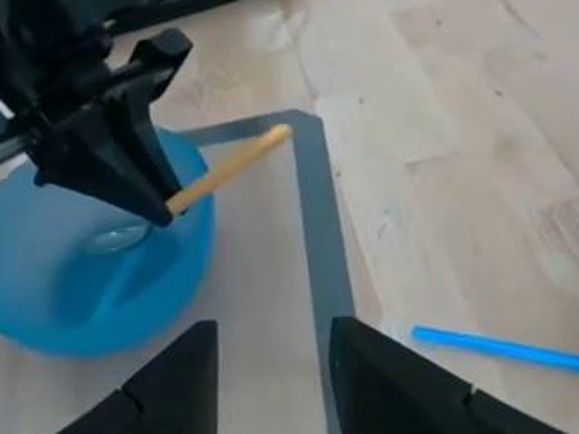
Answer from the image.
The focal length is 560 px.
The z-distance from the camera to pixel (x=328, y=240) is 15 in.
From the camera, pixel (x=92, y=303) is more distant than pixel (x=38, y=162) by 3 in.
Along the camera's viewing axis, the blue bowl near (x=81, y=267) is 15 in out.
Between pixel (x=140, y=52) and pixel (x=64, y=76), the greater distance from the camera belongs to pixel (x=140, y=52).
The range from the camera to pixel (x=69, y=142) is 11 in.
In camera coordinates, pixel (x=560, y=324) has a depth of 12 in.
